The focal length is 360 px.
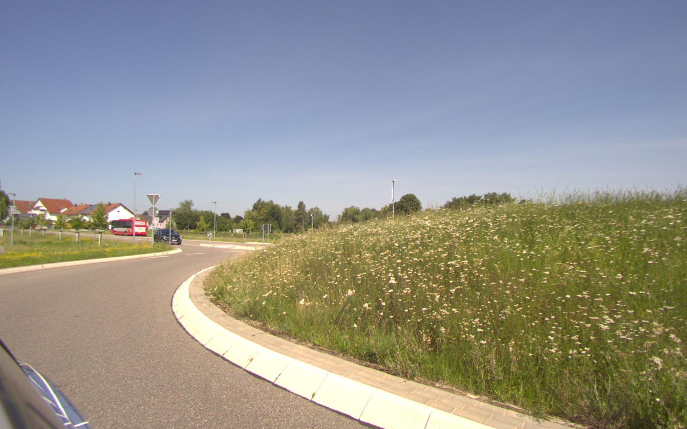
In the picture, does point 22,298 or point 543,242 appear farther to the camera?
point 22,298

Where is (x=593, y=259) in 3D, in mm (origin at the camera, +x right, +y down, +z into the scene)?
(3323, 580, 4858)

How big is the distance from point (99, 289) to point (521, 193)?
11167mm

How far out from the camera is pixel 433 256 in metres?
5.92

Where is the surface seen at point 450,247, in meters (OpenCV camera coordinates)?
(1.75, 0.52, 5.91)

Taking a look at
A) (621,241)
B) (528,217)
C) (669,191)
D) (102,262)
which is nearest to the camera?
(621,241)

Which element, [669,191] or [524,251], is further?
[669,191]

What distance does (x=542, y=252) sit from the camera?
17.9 feet

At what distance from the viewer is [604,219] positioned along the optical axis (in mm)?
6080

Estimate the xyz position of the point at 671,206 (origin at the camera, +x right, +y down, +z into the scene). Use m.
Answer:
(5.52, -0.12, 6.15)

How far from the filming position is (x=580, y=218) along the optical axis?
6.79m

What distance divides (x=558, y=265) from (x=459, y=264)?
4.52ft

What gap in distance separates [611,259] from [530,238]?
146cm

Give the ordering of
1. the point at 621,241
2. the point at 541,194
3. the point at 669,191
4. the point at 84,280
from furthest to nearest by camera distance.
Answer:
1. the point at 84,280
2. the point at 541,194
3. the point at 669,191
4. the point at 621,241

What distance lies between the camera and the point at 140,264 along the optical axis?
15850mm

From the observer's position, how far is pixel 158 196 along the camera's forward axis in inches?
891

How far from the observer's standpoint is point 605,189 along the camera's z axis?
8266 mm

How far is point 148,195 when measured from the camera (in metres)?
22.3

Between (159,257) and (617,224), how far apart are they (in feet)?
66.5

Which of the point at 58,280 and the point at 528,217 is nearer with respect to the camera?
the point at 528,217

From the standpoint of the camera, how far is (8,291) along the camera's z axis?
846 cm

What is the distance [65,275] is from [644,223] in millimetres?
14984

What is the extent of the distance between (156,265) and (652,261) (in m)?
16.0
